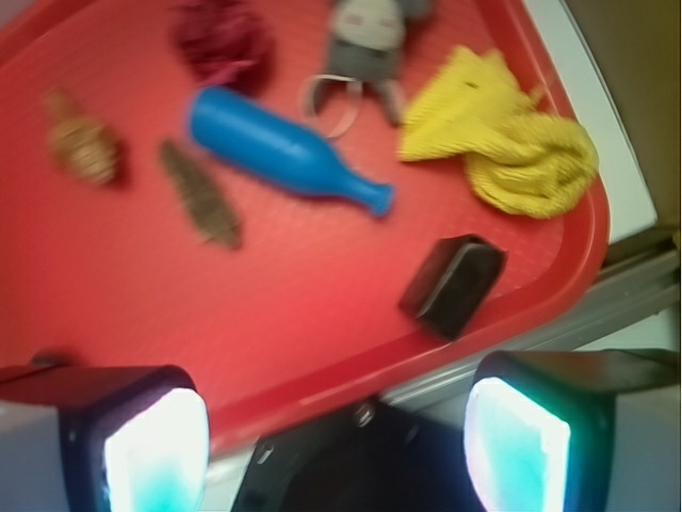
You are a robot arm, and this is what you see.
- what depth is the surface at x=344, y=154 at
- 20.2 cm
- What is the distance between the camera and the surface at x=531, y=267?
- 19.5 cm
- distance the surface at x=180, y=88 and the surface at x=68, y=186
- 9.1 cm
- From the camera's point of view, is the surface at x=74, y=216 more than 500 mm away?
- Nope
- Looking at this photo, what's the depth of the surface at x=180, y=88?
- 20.4 cm
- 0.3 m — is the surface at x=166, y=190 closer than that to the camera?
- Yep
